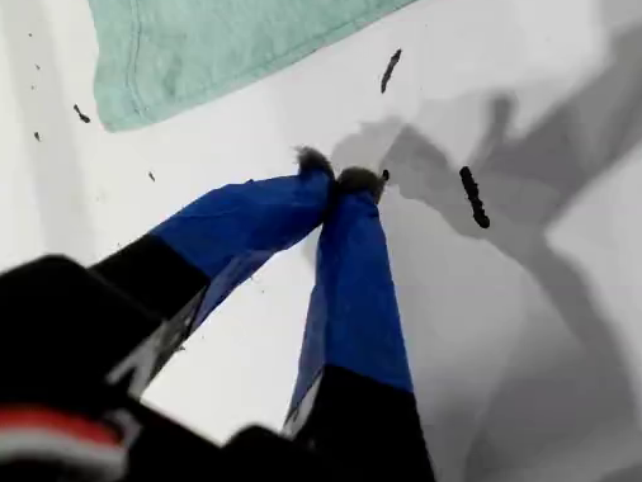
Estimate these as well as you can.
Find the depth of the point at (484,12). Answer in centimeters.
15.7 cm

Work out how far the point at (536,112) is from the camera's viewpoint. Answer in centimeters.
15.4 cm

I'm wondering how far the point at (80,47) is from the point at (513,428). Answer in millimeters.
202 mm

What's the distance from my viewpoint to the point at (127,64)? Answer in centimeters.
21.4 cm

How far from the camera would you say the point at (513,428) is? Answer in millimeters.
171 mm

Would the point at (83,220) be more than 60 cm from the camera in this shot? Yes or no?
No

